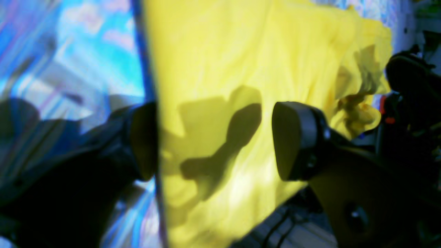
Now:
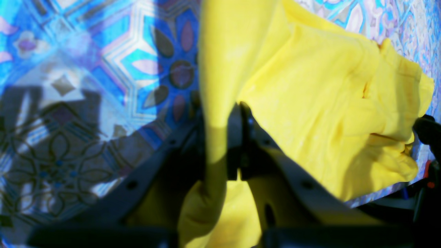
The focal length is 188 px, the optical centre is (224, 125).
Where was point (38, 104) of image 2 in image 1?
out of view
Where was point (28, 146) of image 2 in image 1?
out of view
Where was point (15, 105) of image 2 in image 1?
out of view
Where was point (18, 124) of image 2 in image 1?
out of view
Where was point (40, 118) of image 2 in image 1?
out of view
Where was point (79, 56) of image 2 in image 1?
out of view
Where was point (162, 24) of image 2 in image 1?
out of view
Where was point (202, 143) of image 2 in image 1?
moved
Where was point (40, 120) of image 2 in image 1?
out of view
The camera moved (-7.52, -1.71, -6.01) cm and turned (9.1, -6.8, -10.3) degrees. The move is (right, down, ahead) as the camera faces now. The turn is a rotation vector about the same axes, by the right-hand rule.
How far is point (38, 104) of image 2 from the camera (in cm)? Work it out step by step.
Same point in image 1: out of view, so can't triangulate
Depth ~ 8.5 cm
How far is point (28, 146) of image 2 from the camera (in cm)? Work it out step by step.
Same point in image 1: out of view, so can't triangulate
Depth ~ 8.6 cm
